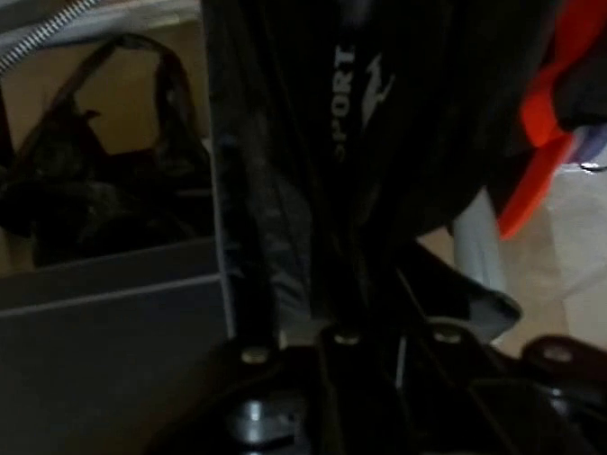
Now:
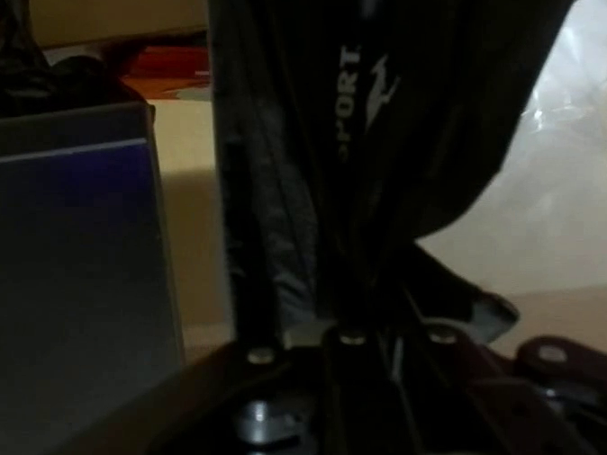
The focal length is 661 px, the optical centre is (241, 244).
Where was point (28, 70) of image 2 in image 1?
[196, 171]
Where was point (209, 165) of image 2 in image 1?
hidden
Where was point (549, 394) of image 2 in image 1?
on the gripper
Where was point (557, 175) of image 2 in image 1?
out of view
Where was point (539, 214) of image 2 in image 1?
out of view
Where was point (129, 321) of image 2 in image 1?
hidden
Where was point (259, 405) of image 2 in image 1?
on the gripper
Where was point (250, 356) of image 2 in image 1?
on the gripper
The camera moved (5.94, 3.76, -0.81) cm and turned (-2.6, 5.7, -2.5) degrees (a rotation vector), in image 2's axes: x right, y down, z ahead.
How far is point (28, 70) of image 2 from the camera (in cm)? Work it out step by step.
Same point in image 1: (196, 171)
Lens distortion: small
Corrected for the turn = (196, 171) rotated by (2.6, -5.7, 2.5) degrees = (133, 136)
Shift in x = 133 − 28 = 105 px
Pixels from centre = 133 − 241 = -108 px
Depth = (focal length × move right − pixels from centre × move ahead) / shift = (661 × 5.94 − (-108) × (-0.81)) / 105 = (3926.34 − 87.48) / 105 = 3838.86 / 105 = 36.6 cm
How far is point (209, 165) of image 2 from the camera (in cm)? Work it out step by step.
Same point in image 1: hidden, so can't triangulate
Depth by eye ≈ 61.3 cm
